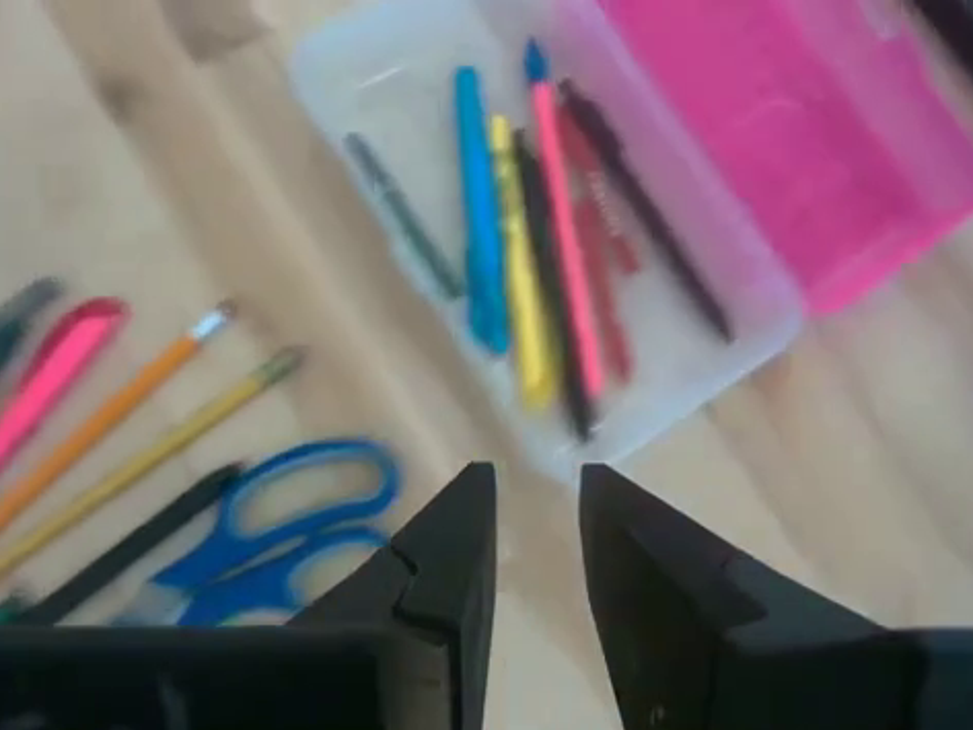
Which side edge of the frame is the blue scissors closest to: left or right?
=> left
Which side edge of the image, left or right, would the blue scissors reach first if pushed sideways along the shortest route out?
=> left
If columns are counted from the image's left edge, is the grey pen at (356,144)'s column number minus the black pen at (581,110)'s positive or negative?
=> negative
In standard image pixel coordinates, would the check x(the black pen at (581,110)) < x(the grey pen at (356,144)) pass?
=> no
